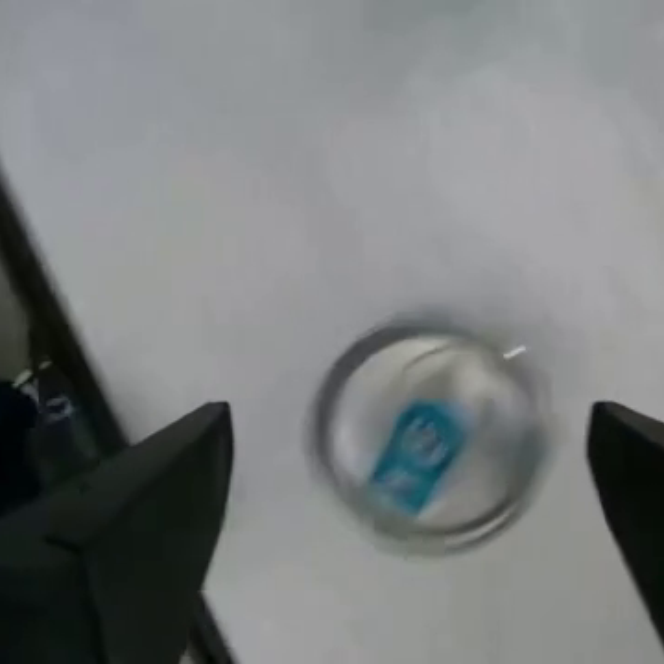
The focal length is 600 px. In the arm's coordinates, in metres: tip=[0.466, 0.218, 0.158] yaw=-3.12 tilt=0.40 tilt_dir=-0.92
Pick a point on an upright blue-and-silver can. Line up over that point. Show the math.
Upright blue-and-silver can: pixel (423, 438)
Where the gripper would land: (473, 360)
Offset right in the picture ≈ -0.022 m
Offset up in the picture ≈ -0.036 m
Picture right, in the arm's axes = (cos(yaw), sin(yaw)) = (cos(-3.12), sin(-3.12)) = (-1.000, -0.022)
Picture up, in the arm's axes = (-sin(yaw), cos(yaw)) = (0.022, -1.000)
Move = offset right · picture right + offset up · picture up = -0.022 · (-1.000, -0.022) + (-0.036) · (0.022, -1.000) = (0.021, 0.036) m
Goal = tip + move = (0.466, 0.218) + (0.021, 0.036) = (0.487, 0.254) m
Distance to move = √(0.021² + 0.036²) = 0.042 m
Lined up to begin with (within 0.02 m)? 0.042 ≥ 0.02, so no
